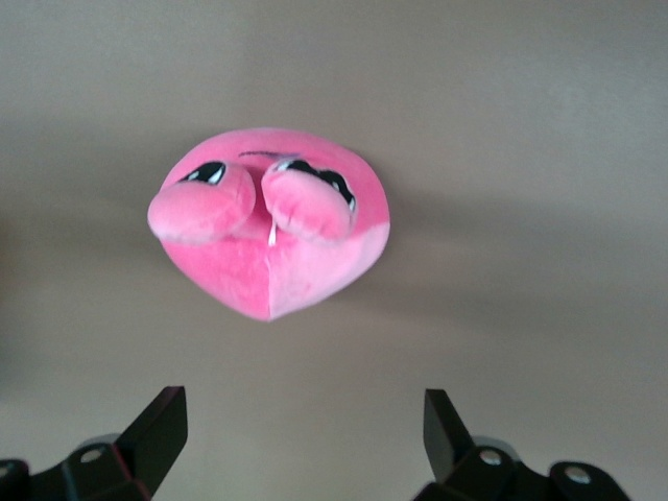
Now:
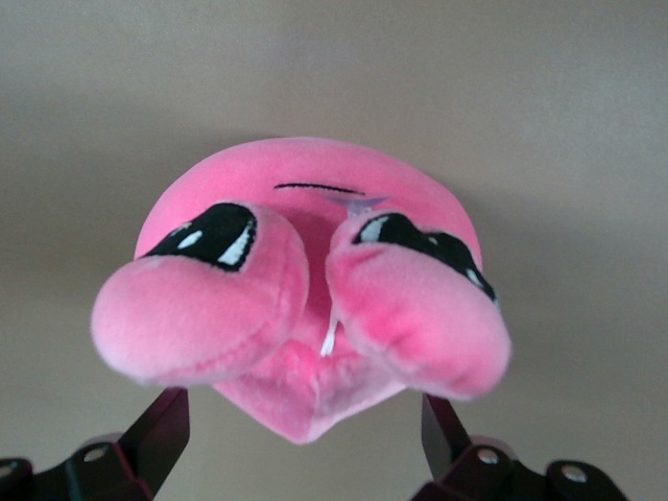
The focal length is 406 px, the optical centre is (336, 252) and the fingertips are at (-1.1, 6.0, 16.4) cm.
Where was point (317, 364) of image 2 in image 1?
[268, 251]
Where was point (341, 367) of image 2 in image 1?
[282, 253]
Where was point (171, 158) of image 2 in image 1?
[172, 152]
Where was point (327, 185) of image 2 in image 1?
[269, 152]
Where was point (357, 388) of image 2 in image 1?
[295, 267]
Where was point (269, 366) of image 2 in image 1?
[243, 259]
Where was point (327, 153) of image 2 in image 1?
[271, 134]
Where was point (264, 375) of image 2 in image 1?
[241, 267]
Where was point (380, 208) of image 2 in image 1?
[293, 158]
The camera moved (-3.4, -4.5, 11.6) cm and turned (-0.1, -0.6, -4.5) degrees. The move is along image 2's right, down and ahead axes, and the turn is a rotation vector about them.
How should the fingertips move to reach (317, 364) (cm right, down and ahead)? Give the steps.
Same point in image 1: (268, 251)
Lens distortion: small
Without the rotation = (268, 251) rotated by (0.1, 0.6, 4.5) degrees = (273, 245)
Disparity in y = 245 − 364 = -119 px
Pixels from centre = 245 − 252 = -7 px
Depth = (focal length × move down − pixels from centre × move ahead) / disparity = (406 × (-4.5) − (-7) × 11.6) / (-119) = (-1827 − (-81.2)) / (-119) = -1745.8 / (-119) = 14.7 cm
Right of the camera = (x − centre x) × depth / focal length = (317 − 336) × 14.7 / 406 = -0.7 cm
Down from the camera = (y − centre y) × depth / focal length = (364 − 252) × 14.7 / 406 = 4.1 cm
Offset = (right, down, depth) − fingertips = (-0.7, 4.1, 14.7) − (-1.1, 6.0, 16.4) = (0.4, -1.9, -1.7) cm
Between the fingers? no
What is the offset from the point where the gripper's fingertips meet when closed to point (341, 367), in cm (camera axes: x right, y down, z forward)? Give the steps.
Same point in image 1: (282, 253)
Lens distortion: small
Without the rotation = (282, 253) rotated by (0.1, 0.6, 4.5) degrees = (286, 248)
Disparity in y = 248 − 367 = -119 px
Pixels from centre = 248 − 252 = -4 px
Depth = (focal length × move down − pixels from centre × move ahead) / disparity = (406 × (-4.5) − (-4) × 11.6) / (-119) = (-1827 − (-46.4)) / (-119) = -1780.6 / (-119) = 15.0 cm
Right of the camera = (x − centre x) × depth / focal length = (341 − 336) × 15.0 / 406 = 0.2 cm
Down from the camera = (y − centre y) × depth / focal length = (367 − 252) × 15.0 / 406 = 4.2 cm
Offset = (right, down, depth) − fingertips = (0.2, 4.2, 15.0) − (-1.1, 6.0, 16.4) = (1.3, -1.8, -1.4) cm
Between the fingers? no
